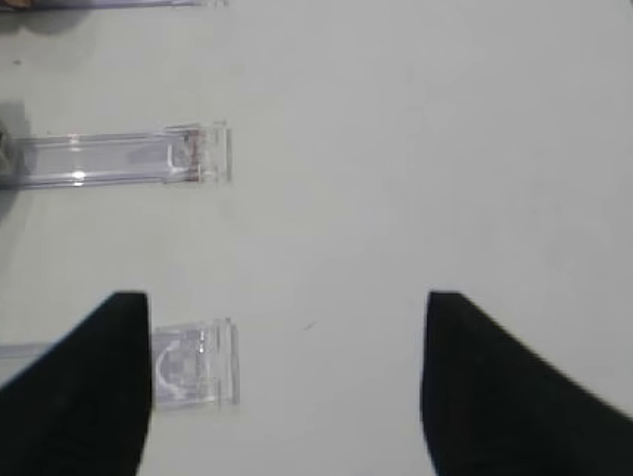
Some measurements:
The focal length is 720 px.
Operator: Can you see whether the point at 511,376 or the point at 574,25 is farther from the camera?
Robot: The point at 574,25
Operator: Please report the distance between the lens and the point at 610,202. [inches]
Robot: 15.7 inches
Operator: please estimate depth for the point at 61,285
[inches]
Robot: 14.3 inches
